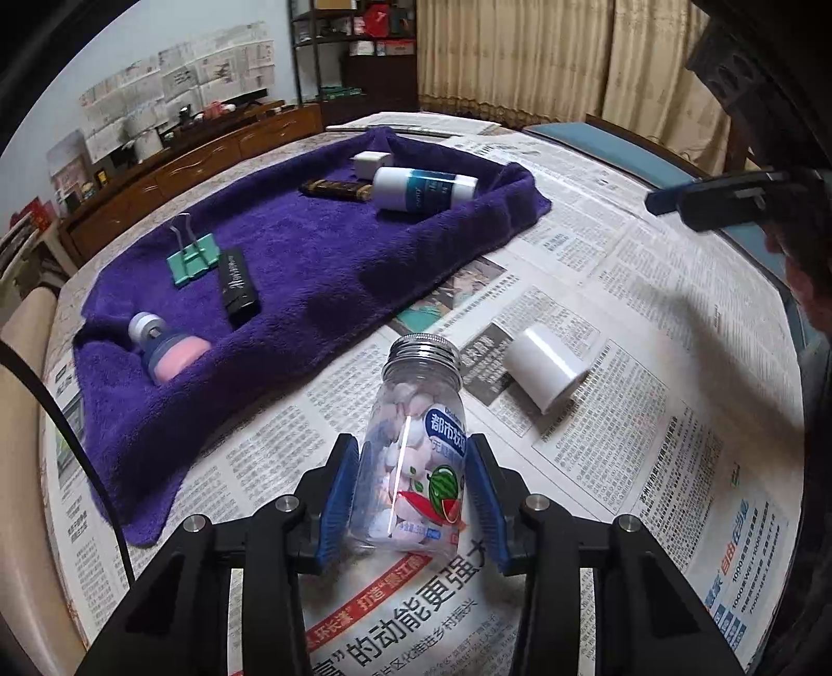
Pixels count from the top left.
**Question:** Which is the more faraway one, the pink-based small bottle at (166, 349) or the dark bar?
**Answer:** the dark bar

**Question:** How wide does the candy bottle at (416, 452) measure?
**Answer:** ~3 cm

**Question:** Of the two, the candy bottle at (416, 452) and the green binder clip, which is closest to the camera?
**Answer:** the candy bottle

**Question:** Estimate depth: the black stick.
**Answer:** ~17 cm

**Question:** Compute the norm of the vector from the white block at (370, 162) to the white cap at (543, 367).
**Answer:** ~25 cm

